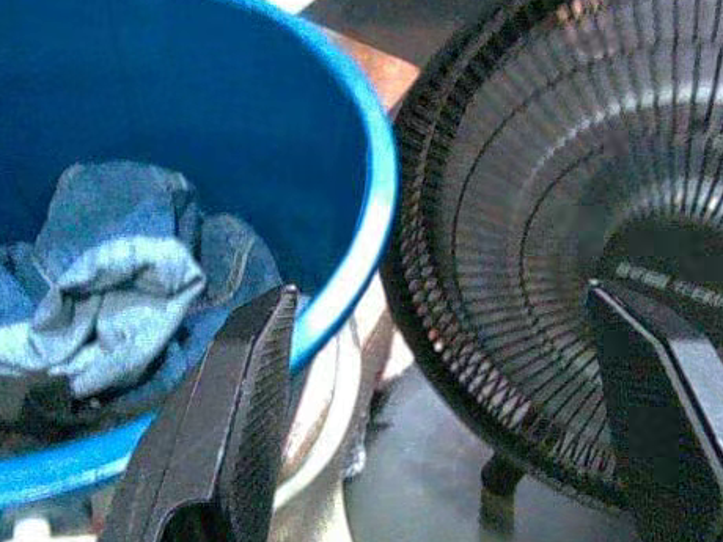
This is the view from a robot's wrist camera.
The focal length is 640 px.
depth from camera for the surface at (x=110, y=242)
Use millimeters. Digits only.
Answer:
357
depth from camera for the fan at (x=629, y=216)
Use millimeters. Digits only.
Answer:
297
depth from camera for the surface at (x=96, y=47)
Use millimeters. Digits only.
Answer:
361
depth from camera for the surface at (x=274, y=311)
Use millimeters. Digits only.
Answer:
98
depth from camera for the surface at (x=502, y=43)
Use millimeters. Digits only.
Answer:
289
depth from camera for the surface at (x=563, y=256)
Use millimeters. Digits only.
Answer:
328
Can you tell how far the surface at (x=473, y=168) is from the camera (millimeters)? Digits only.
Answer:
334
